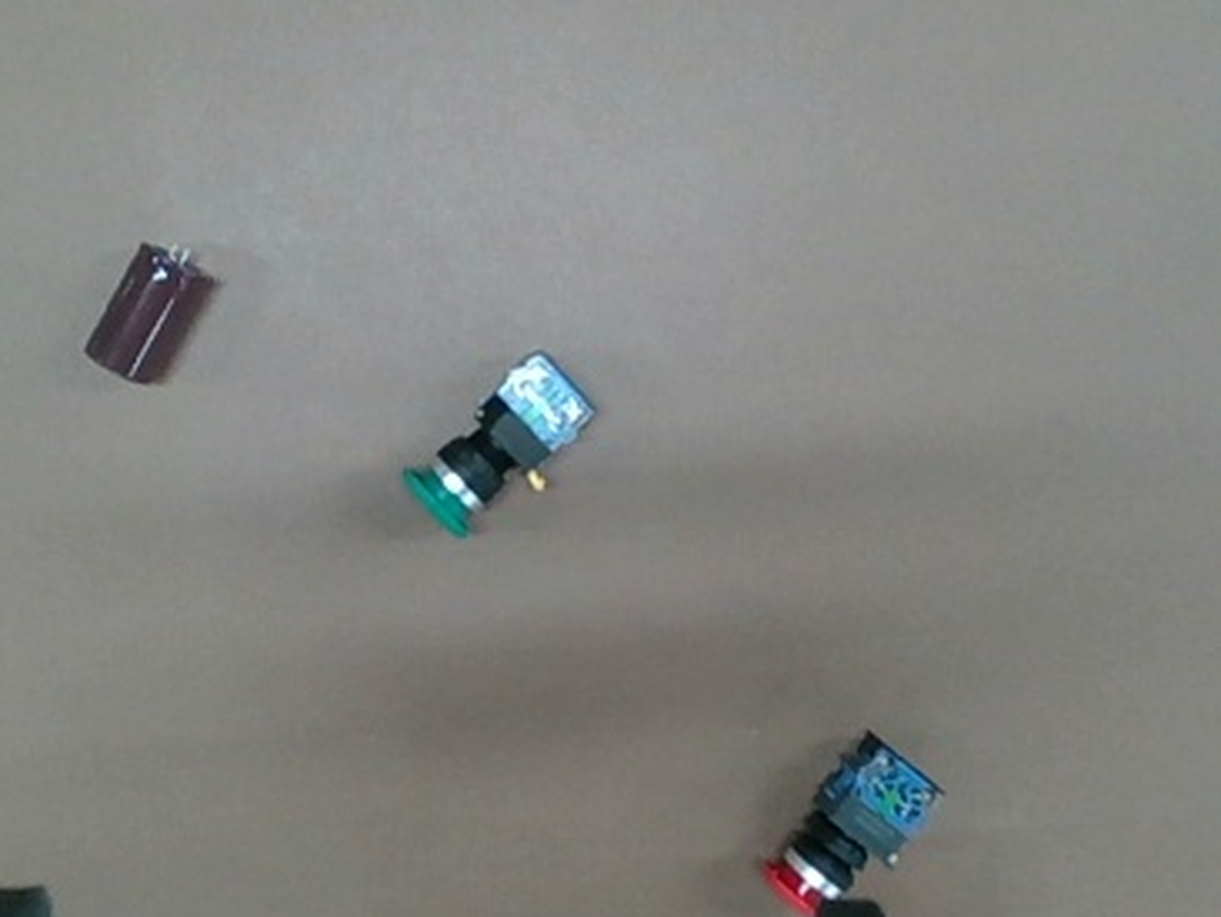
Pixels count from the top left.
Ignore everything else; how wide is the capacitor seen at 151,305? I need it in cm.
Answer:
Roughly 3.5cm
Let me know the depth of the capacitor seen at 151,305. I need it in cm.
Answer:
Roughly 51.4cm
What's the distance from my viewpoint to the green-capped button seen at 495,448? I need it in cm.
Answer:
Roughly 52.0cm
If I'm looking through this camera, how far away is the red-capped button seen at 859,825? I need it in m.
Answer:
Roughly 0.536m
